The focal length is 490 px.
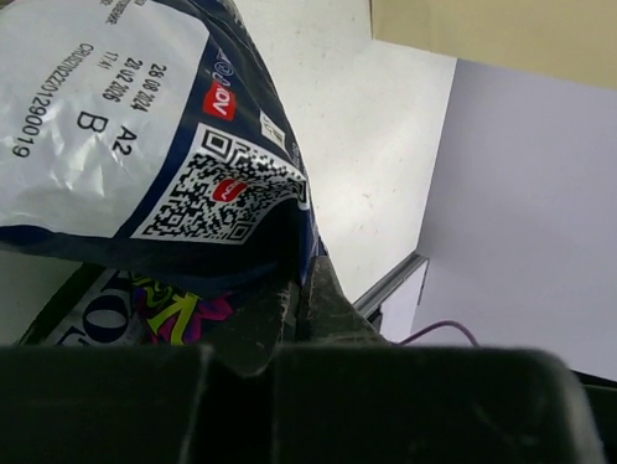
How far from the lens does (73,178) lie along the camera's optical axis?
9.7 cm

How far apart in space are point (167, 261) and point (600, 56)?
32.9 centimetres

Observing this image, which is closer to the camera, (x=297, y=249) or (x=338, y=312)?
(x=338, y=312)

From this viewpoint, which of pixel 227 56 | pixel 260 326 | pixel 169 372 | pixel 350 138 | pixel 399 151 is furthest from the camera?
pixel 399 151

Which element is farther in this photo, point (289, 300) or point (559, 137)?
point (559, 137)

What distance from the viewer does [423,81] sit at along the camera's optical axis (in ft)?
1.831

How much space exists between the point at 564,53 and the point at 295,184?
299 mm

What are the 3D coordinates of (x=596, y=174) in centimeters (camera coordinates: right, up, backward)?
(40.1, 8.0, -65.5)

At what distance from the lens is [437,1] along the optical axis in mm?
357

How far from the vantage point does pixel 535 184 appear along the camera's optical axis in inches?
27.55

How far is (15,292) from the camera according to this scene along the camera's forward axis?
0.213m

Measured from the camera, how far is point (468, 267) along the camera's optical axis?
0.801 m

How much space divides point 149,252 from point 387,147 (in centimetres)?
43.7

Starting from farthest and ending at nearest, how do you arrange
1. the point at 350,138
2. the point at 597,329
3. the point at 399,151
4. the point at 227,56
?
the point at 597,329
the point at 399,151
the point at 350,138
the point at 227,56

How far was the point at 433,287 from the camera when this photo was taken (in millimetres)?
851

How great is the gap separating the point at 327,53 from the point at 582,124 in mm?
459

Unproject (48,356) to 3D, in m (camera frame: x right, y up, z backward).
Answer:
(-0.018, -0.009, -0.035)

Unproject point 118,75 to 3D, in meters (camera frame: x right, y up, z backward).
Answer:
(-0.040, 0.033, -0.102)

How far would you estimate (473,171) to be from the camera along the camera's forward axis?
74.2 centimetres

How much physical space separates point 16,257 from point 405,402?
21.8cm

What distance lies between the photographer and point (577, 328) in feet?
2.386

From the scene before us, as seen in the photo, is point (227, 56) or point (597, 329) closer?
point (227, 56)

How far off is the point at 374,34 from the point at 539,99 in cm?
36.6
